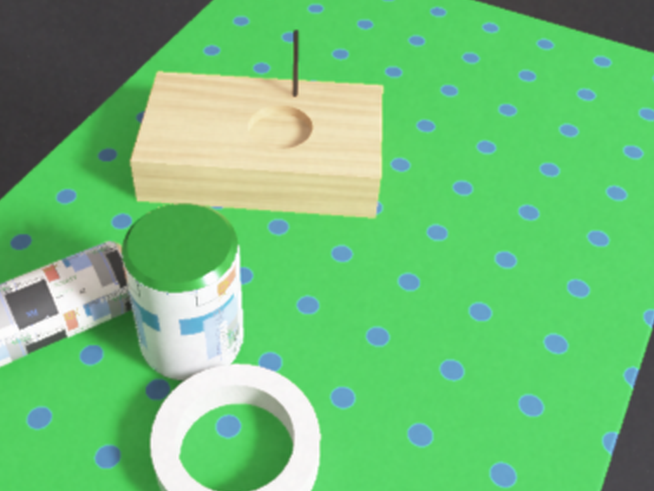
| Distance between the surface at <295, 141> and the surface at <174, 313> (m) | 0.228 |
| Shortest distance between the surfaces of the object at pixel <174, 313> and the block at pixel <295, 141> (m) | 0.095 |
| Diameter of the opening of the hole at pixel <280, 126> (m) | 0.054 |
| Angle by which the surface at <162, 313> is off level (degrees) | 90 |
